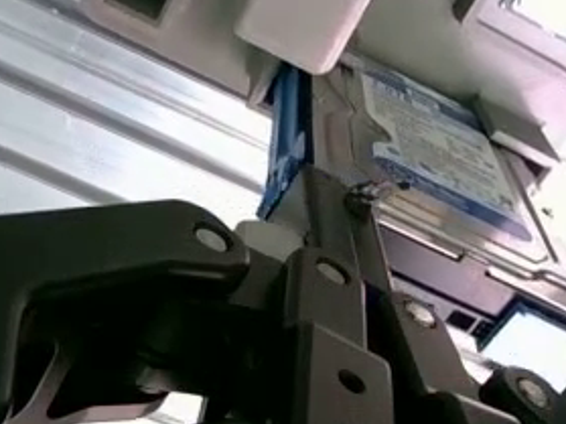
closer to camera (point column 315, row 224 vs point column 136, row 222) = Point column 136, row 222
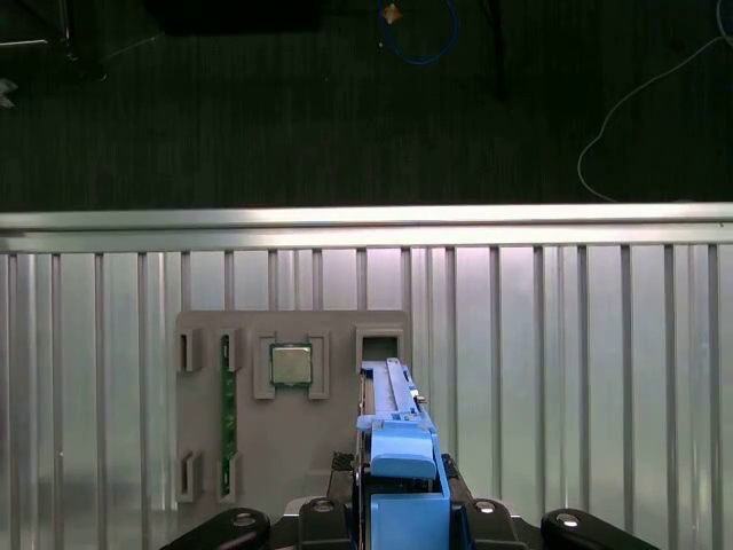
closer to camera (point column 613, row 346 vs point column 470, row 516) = Point column 470, row 516
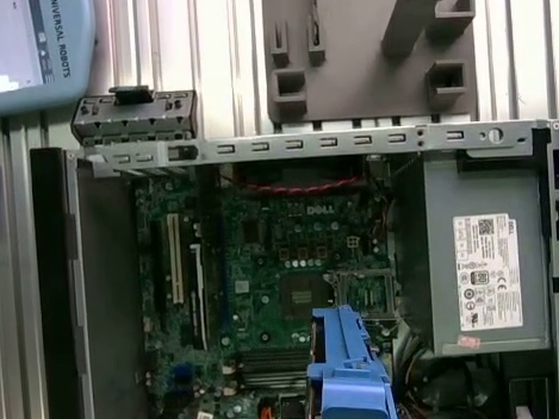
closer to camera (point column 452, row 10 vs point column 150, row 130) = Point column 150, row 130
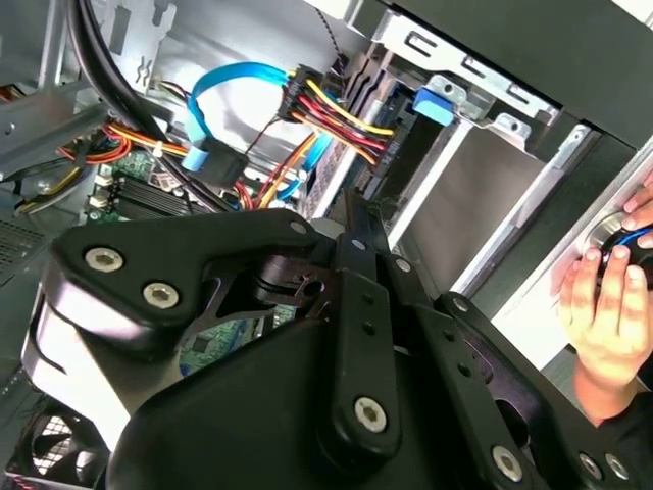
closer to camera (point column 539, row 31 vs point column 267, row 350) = Point column 267, row 350
